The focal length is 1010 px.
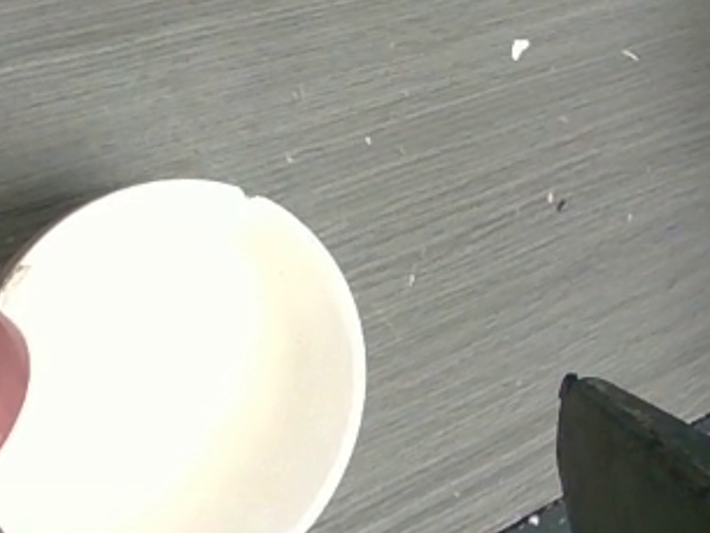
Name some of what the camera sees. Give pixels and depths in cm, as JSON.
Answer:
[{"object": "white bowl", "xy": [175, 389], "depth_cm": 32.1}]

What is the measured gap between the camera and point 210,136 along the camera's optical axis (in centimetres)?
33.5

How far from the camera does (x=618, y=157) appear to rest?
17.57 inches

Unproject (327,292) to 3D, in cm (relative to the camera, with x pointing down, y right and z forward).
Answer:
(0.7, -0.9, 29.3)

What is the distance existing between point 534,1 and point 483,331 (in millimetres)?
135

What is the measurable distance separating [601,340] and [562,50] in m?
0.127

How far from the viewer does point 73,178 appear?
1.016 ft

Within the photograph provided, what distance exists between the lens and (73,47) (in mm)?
306

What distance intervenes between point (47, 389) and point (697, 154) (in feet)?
1.049

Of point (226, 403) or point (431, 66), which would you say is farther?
point (431, 66)

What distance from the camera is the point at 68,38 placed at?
0.305 meters

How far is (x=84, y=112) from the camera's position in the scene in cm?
31.0

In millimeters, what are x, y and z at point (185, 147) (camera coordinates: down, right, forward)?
(-39, -57, 330)

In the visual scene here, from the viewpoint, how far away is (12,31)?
0.295 m

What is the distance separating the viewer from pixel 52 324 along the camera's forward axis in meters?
0.297

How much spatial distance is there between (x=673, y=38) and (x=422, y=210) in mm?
159

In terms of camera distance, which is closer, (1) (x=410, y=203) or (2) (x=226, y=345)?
(2) (x=226, y=345)

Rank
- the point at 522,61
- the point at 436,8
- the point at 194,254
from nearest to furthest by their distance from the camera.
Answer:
the point at 194,254 < the point at 436,8 < the point at 522,61
